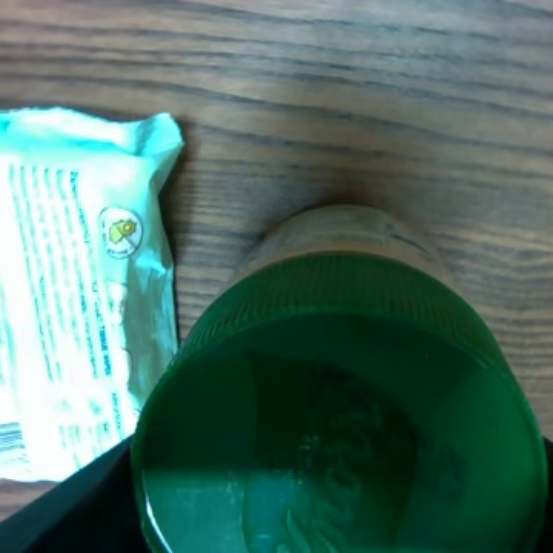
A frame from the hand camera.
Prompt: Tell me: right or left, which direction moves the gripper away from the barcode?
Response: right

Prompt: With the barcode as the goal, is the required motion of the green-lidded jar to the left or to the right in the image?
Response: left

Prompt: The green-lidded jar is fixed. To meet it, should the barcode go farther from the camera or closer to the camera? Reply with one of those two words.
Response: closer

